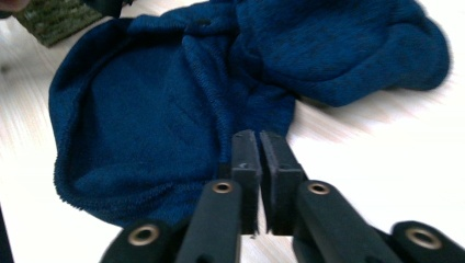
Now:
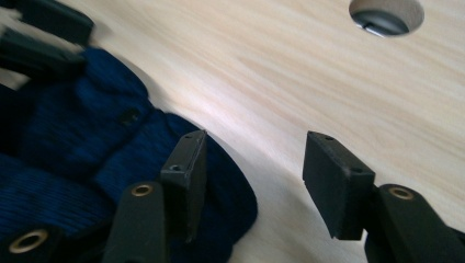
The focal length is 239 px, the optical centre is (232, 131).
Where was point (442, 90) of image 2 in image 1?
out of view
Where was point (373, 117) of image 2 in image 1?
out of view
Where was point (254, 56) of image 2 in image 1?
out of view
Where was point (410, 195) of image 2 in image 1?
on the gripper
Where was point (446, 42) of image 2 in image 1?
out of view
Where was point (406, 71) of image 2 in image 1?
out of view
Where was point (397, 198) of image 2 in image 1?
on the gripper
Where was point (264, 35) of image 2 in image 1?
out of view
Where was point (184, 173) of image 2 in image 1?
on the gripper
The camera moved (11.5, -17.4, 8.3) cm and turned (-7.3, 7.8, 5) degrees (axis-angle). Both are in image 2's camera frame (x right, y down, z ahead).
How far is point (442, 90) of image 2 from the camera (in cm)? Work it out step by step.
In image 1: out of view, so can't triangulate
Depth ≈ 14.0 cm
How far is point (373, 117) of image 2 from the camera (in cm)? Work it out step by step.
In image 1: out of view, so can't triangulate
Depth ≈ 13.8 cm
